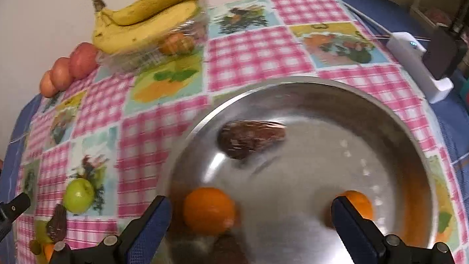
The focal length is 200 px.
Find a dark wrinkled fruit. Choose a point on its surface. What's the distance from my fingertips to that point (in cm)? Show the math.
Where the fingertips would meet: at (251, 196), depth ~ 12.9 cm
Dark wrinkled fruit: at (240, 138), depth ~ 16.9 cm
Forward = object depth - fingertip depth = 16.9 - 12.9 = 4.0 cm
Right of the fingertips ~ -0.9 cm
Down from the fingertips ~ -3.8 cm
Distance = sqrt(forward**2 + right**2 + down**2) = sqrt(4.0**2 + (-0.9)**2 + (-3.8)**2) = 5.6 cm
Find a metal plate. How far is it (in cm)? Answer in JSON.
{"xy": [345, 141], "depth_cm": 18.1}
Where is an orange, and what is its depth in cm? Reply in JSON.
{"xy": [209, 211], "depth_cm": 14.2}
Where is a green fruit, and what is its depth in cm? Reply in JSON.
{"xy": [79, 197], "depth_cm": 16.4}
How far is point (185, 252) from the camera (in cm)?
14.2
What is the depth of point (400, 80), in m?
0.20
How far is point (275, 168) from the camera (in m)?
0.18
